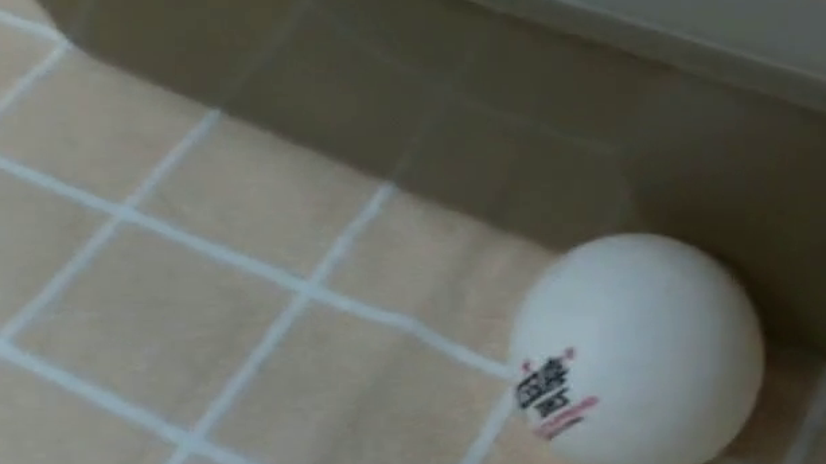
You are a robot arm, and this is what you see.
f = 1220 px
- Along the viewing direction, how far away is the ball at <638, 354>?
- 183 millimetres
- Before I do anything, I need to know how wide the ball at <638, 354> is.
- 39 millimetres
